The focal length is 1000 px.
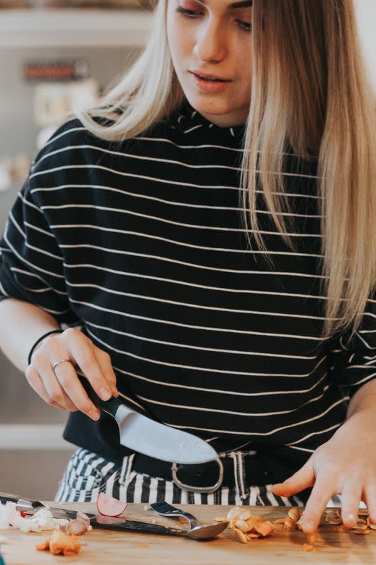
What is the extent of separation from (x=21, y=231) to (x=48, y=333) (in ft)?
0.53

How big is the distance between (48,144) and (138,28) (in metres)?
1.83

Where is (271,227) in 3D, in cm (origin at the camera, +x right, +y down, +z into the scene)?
(10, -6, 116)

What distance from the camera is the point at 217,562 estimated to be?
0.87m

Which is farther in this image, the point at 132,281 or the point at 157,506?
the point at 132,281

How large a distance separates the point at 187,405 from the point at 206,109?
33 centimetres

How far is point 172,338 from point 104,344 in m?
0.09

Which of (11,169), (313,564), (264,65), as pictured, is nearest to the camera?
(313,564)

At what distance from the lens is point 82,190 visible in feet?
3.94

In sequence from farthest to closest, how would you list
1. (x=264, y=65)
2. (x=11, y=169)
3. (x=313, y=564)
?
(x=11, y=169)
(x=264, y=65)
(x=313, y=564)

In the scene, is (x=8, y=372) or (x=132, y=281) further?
(x=8, y=372)

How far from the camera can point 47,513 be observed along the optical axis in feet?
3.13

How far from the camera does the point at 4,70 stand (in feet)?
9.79

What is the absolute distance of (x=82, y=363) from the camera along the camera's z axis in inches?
39.9

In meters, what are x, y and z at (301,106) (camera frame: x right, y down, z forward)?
(0.13, -0.20, 1.11)

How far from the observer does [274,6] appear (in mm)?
1045

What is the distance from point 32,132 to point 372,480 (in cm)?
227

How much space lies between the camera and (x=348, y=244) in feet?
3.68

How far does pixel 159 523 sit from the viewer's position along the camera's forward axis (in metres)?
0.95

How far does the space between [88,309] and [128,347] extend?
0.08 metres

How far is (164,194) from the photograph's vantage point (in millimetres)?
1182

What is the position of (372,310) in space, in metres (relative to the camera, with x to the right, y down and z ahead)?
(0.21, 0.03, 1.15)
